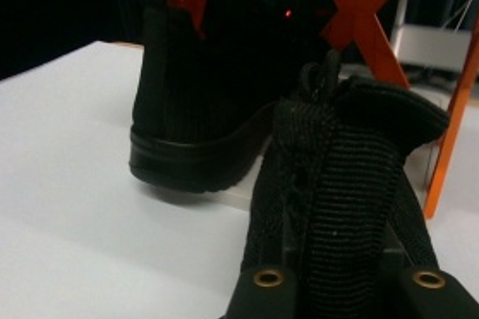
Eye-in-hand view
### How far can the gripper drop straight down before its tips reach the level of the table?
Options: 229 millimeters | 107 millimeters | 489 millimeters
107 millimeters

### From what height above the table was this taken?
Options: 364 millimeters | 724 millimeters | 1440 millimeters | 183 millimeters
183 millimeters

